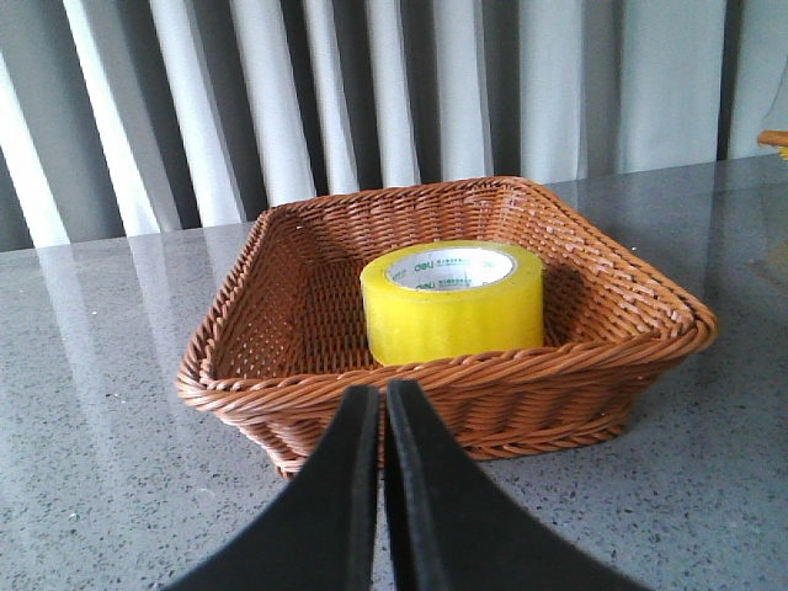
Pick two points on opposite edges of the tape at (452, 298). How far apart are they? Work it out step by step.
True span ~ 10.3 cm
Opposite edges: (365, 310), (541, 288)
Span in pixels = sqrt((541 - 365)**2 + (310 - 288)**2) = 177 px
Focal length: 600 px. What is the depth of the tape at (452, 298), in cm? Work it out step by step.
Depth = focal length * true span / span in pixels = 600 * 10.3 / 177 = 34.9 cm
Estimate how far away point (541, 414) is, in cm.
27.5
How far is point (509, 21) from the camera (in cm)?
74.6
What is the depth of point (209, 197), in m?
0.773
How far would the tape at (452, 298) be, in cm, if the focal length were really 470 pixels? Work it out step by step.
Depth = focal length * true span / span in pixels = 470 * 10.3 / 177 = 27.4 cm
